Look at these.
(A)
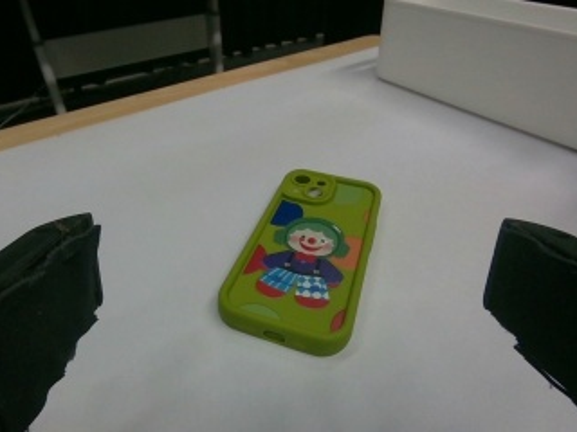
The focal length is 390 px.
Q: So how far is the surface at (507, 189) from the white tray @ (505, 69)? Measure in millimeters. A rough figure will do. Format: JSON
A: {"answer_mm": 137}
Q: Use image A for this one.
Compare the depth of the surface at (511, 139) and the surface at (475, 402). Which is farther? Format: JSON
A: {"answer": "surface at (511, 139)"}
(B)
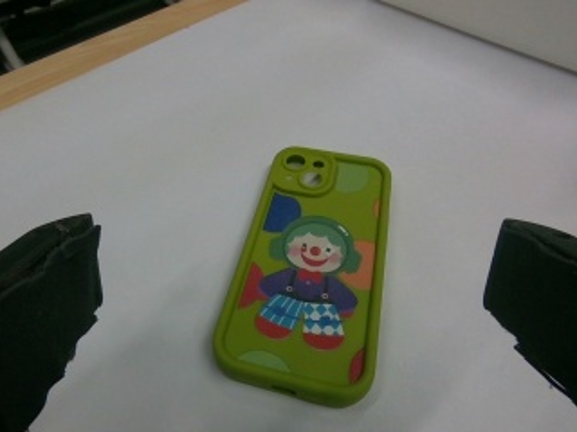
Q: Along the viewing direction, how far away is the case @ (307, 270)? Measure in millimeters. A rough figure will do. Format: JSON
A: {"answer_mm": 206}
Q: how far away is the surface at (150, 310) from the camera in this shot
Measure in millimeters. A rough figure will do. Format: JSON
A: {"answer_mm": 201}
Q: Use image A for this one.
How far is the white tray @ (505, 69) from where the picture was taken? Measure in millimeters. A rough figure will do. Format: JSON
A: {"answer_mm": 390}
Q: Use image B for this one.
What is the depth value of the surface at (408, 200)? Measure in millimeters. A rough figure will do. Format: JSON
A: {"answer_mm": 251}
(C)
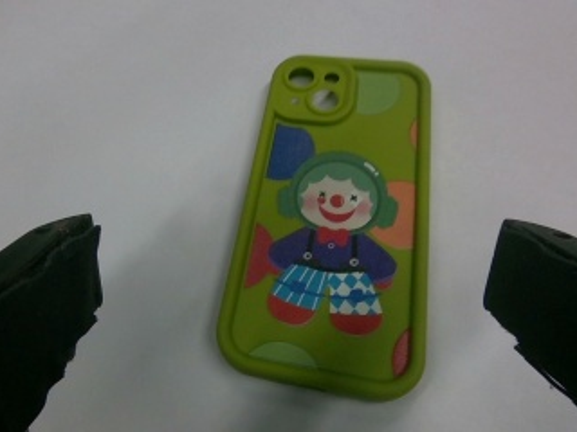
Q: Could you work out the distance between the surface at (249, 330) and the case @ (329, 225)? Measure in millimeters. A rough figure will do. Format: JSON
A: {"answer_mm": 52}
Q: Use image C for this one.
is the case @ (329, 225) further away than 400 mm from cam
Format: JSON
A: {"answer": false}
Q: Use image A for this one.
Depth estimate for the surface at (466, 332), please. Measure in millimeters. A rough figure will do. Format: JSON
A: {"answer_mm": 222}
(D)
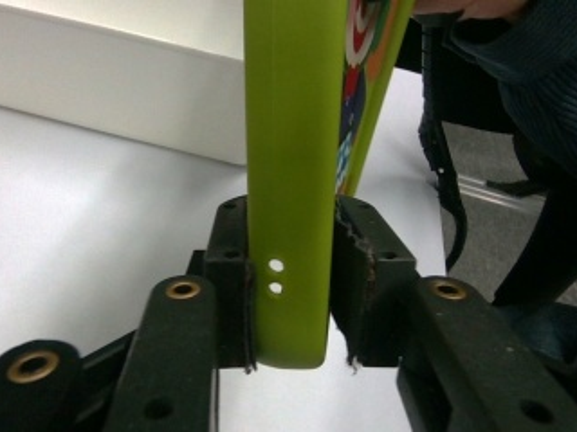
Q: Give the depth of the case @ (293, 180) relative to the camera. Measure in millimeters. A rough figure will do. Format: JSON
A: {"answer_mm": 74}
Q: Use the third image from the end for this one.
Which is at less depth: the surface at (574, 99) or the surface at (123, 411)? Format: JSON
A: {"answer": "surface at (123, 411)"}
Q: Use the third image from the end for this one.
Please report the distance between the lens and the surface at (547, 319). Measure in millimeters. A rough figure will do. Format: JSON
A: {"answer_mm": 66}
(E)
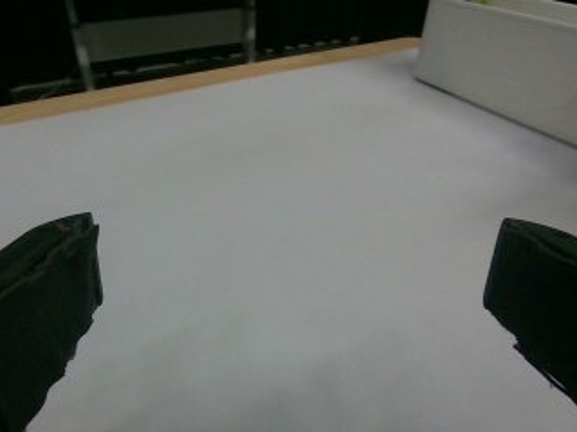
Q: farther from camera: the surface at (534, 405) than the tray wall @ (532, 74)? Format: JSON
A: {"answer": false}
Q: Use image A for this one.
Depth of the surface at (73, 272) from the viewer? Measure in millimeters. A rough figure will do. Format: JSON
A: {"answer_mm": 76}
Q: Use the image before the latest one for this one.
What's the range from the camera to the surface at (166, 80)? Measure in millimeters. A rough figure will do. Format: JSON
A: {"answer_mm": 257}
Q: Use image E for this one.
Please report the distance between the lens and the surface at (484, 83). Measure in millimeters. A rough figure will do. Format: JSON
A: {"answer_mm": 427}
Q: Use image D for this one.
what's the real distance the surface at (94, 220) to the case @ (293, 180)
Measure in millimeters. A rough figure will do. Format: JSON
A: {"answer_mm": 223}
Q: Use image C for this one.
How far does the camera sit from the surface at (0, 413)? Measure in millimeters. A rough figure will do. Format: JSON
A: {"answer_mm": 57}
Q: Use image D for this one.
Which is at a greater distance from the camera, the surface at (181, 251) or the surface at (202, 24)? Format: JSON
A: {"answer": "surface at (202, 24)"}
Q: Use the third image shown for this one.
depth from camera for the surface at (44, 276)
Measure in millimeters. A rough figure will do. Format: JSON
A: {"answer_mm": 66}
